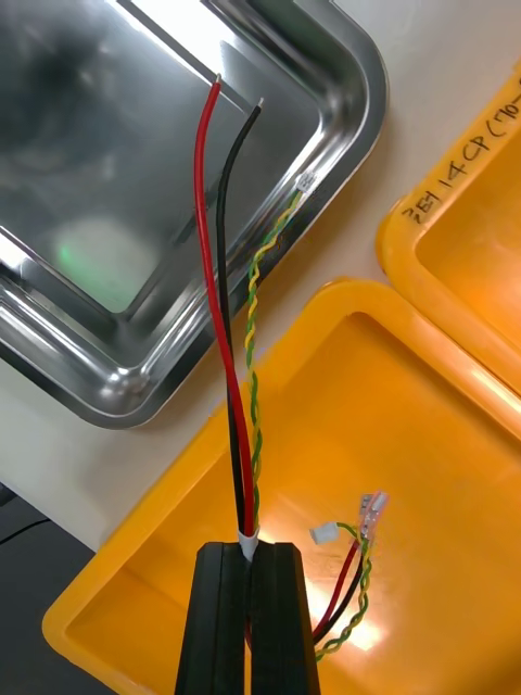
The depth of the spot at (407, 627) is thirty-two centimetres.
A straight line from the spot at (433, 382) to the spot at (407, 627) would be twenty centimetres long.
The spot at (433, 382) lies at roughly twenty-six centimetres from the camera.
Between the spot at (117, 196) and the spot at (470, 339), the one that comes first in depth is the spot at (470, 339).
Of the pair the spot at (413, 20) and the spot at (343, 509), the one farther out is the spot at (343, 509).
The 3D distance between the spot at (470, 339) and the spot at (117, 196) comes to twenty-one centimetres.
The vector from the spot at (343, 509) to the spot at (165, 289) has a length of nineteen centimetres.
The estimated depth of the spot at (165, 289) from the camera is twenty-seven centimetres.
